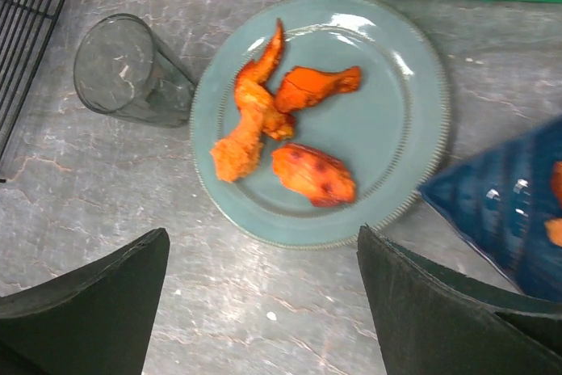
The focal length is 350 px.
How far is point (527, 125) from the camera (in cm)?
25.7
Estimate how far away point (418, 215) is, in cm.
27.7
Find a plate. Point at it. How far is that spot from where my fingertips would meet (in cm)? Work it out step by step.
Where the fingertips would meet: pixel (261, 235), depth ≈ 14.9 cm
Plate: pixel (379, 125), depth ≈ 28.3 cm
Forward = object depth − fingertip depth = 28.3 − 14.9 = 13.4 cm
Right of the fingertips ≈ 9.4 cm
Down from the fingertips ≈ -7.3 cm
Straight-line distance = √(forward² + right² + down²) = √(13.4² + 9.4² + (-7.3)²) = 17.9 cm
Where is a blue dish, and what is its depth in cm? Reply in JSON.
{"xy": [491, 194], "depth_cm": 24.6}
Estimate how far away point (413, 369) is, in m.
0.095
